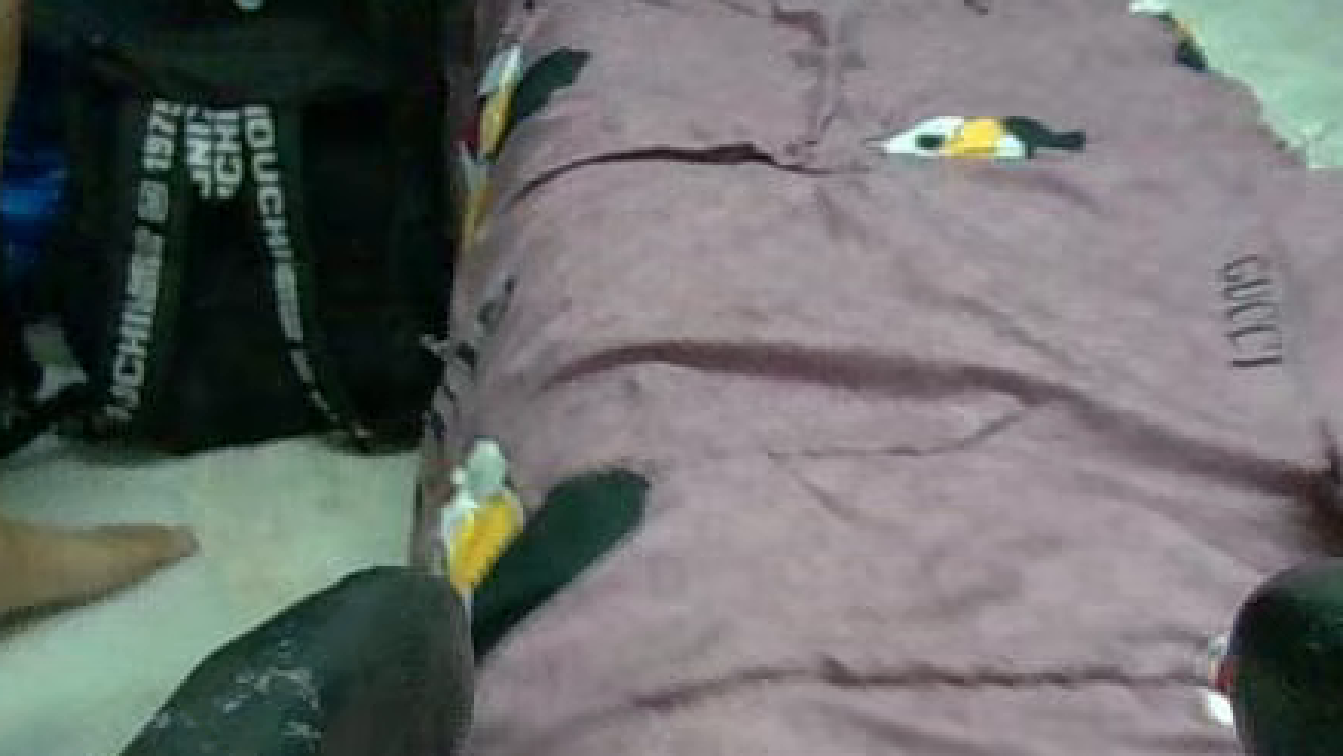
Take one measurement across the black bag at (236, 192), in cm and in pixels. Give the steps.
Physical span ≈ 29.3 cm
Edge pixels: (71, 197), (441, 186)
Apparent span = √((441 − 71)² + (197 − 186)²) = 370 px
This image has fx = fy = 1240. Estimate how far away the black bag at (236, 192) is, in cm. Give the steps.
Depth = focal length × physical span ÷ apparent span = 1240 × 29.3 ÷ 370 = 98.2 cm
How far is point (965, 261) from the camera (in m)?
0.612
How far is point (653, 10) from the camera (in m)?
0.887
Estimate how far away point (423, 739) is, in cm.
9.2
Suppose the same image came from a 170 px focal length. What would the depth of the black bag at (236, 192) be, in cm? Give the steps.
Depth = focal length × physical span ÷ apparent span = 170 × 29.3 ÷ 370 = 13.5 cm
